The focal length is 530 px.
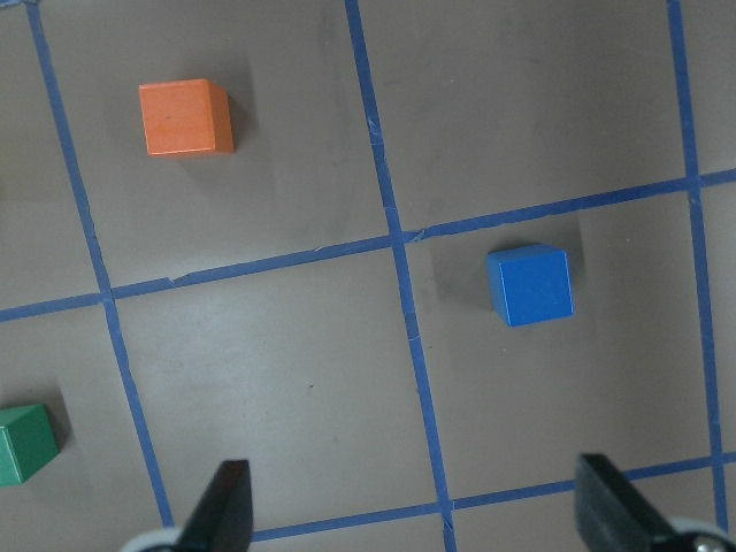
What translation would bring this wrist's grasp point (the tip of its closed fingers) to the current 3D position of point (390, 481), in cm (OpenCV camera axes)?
(0.6, 12.1, 30.4)

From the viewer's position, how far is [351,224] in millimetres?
429

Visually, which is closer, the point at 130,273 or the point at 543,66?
the point at 543,66

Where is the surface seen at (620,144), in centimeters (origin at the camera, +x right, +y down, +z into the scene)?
(19.3, -10.2, 41.3)

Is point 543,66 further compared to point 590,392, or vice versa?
point 590,392

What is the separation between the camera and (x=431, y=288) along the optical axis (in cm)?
43.6

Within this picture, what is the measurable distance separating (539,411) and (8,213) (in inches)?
18.45

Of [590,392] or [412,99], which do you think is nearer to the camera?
[412,99]

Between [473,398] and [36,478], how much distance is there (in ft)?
1.287

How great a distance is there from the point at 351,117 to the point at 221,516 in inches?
13.63

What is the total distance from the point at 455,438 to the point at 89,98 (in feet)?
1.333

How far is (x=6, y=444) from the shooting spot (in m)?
0.414

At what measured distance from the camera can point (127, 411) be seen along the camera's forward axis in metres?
0.460

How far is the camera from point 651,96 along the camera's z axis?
407 mm

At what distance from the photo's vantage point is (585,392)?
1.466 ft

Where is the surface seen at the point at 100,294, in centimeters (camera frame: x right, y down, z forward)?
(-22.4, 1.6, 44.4)

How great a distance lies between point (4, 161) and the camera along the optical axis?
16.85 inches

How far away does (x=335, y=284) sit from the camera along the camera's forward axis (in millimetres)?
437

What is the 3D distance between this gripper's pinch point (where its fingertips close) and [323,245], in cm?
28.9

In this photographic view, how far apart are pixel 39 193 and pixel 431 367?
35.0cm

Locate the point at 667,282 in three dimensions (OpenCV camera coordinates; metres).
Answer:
(0.239, 0.005, 0.430)

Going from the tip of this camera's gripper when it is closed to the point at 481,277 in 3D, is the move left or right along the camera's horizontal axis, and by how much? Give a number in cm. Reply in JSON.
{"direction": "right", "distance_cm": 7.8}

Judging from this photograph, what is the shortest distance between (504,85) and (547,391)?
0.819ft

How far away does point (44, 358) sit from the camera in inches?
17.90

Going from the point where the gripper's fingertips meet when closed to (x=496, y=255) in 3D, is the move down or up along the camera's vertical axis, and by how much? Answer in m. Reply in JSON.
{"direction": "up", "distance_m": 0.073}
